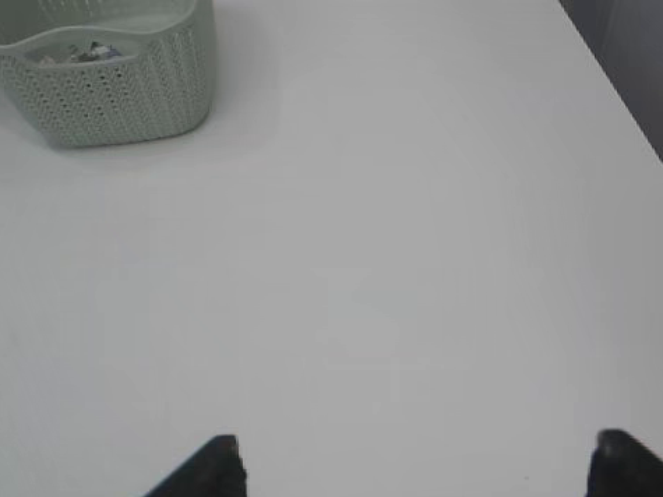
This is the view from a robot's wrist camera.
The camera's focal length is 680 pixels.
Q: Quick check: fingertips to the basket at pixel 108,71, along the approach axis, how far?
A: 15.1 in.
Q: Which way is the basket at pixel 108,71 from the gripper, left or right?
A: Looks like left.
